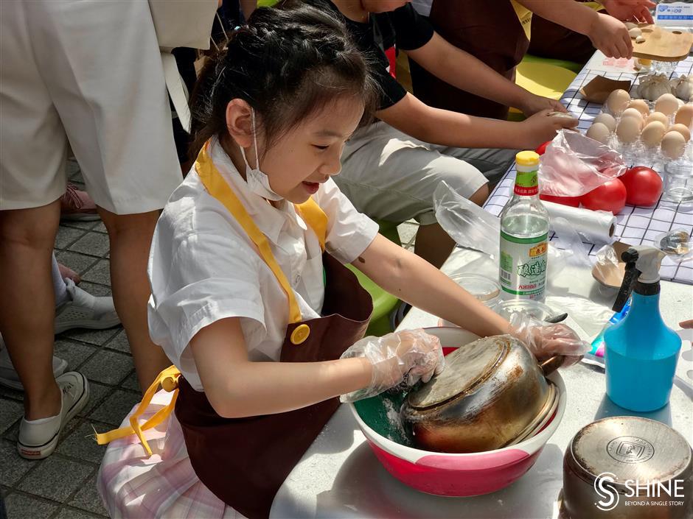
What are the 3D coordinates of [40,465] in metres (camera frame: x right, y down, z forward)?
(-0.92, 0.62, 2.23)

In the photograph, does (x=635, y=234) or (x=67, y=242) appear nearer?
(x=635, y=234)

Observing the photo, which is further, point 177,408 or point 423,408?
point 177,408

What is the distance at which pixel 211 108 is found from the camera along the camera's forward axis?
1290 millimetres

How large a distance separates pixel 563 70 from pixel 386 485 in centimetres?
257

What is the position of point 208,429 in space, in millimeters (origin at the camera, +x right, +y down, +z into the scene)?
(-215, 264, 1154)

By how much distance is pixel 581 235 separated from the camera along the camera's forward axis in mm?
1613

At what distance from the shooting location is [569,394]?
46.8 inches

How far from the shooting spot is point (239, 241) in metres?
1.18

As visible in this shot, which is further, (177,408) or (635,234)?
(635,234)

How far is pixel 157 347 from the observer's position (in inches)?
88.7

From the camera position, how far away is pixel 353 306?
1.40 m

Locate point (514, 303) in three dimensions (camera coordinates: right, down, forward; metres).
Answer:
(0.31, 0.08, 1.37)

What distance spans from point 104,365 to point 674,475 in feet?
7.03

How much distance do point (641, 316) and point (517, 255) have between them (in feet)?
1.04

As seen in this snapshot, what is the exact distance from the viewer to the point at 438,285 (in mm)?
1386

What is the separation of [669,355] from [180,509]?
0.80 metres

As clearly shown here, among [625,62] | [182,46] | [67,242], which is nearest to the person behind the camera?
[182,46]

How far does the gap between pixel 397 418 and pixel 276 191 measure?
1.39ft

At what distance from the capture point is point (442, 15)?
102 inches

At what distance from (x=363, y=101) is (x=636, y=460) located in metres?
0.68

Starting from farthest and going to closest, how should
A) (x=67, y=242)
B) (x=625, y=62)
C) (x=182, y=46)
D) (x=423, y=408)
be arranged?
1. (x=67, y=242)
2. (x=625, y=62)
3. (x=182, y=46)
4. (x=423, y=408)

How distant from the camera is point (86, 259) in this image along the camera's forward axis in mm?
3209
